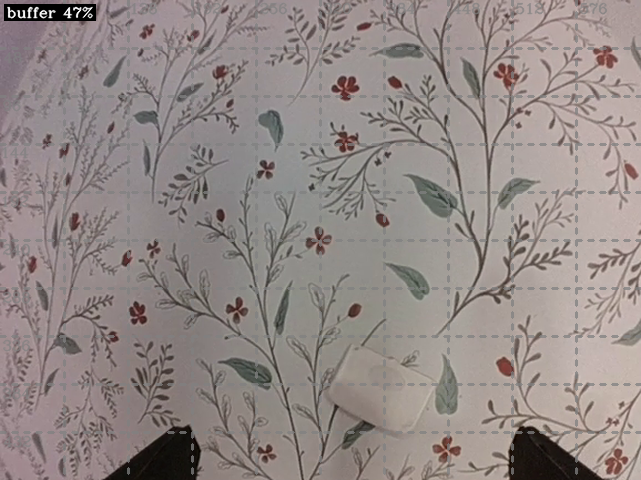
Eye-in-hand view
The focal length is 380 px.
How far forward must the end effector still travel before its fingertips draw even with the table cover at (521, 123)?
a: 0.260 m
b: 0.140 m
b
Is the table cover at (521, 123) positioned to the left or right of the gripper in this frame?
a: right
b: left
a
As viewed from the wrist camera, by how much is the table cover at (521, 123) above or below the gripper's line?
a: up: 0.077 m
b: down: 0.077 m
a
